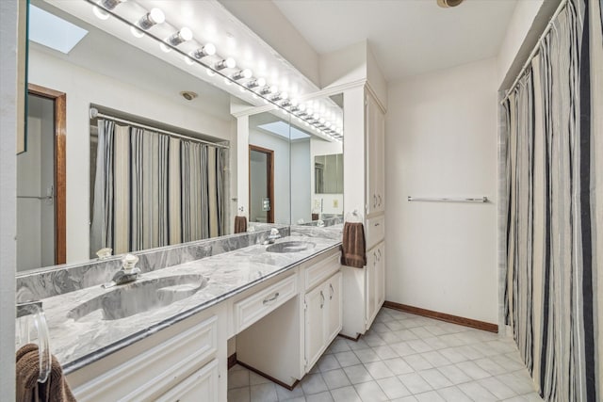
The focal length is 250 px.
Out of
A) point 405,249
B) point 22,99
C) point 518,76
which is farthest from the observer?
point 405,249

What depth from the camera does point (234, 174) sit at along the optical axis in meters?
1.76

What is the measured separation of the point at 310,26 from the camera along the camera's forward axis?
189 cm

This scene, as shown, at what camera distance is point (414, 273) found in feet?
8.61

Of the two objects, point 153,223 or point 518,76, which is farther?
point 518,76

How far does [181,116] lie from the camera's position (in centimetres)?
140

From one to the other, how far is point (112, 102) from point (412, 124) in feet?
8.18

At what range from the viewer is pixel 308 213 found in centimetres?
240

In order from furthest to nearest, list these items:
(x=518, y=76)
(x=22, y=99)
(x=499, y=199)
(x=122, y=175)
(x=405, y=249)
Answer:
(x=405, y=249), (x=499, y=199), (x=518, y=76), (x=122, y=175), (x=22, y=99)

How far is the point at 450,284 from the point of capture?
246 cm

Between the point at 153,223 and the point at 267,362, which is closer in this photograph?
the point at 153,223

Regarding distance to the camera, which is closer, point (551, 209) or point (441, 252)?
point (551, 209)

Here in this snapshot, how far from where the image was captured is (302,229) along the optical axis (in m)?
2.35

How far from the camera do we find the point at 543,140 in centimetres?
137

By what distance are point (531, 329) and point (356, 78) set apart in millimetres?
2097

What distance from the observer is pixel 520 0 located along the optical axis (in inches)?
61.8

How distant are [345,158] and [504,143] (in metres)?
1.39

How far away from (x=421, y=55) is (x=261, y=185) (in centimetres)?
182

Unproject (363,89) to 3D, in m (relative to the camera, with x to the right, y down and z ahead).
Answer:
(0.50, -0.90, 2.05)

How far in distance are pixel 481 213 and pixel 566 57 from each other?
4.96 feet

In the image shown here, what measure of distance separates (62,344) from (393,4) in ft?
7.50

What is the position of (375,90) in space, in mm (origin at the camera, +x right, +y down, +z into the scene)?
(671, -1000, 2297)

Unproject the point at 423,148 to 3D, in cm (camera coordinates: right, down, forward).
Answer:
(123, -53, 255)
